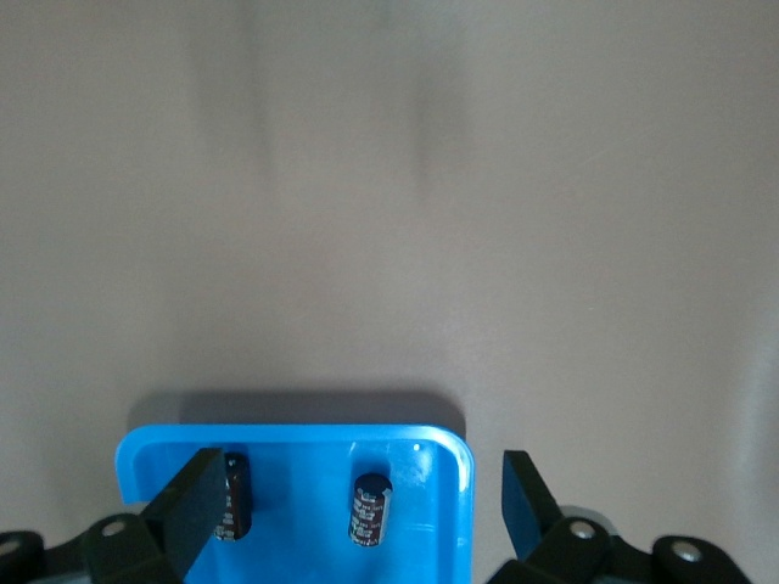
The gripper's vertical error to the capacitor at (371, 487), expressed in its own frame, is 10 centimeters down.
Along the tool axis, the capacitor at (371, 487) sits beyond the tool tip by 19 centimeters.
